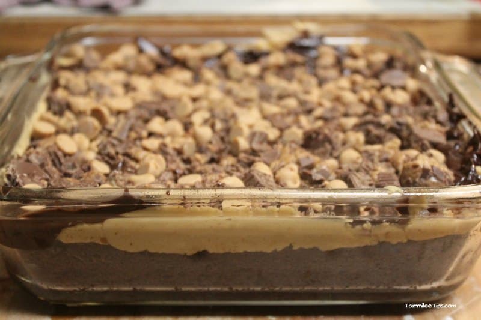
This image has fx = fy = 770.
| spatial distance the chocolate chunk near (24, 173) to the peanut butter chip near (119, 103) (inches) | 2.9 |
| the brownie layer near (239, 271) measured length (inches) | 6.7 |
| camera depth of the peanut butter chip near (119, 103) (inches) | 14.7 |
| sensor-to-brownie layer near (239, 271) distance (inches) | 11.6 |
| the chocolate chunk near (24, 173) len (inches) | 0.7 |
| distance from camera to the chocolate chunk near (24, 173) (inches) | 12.3 |
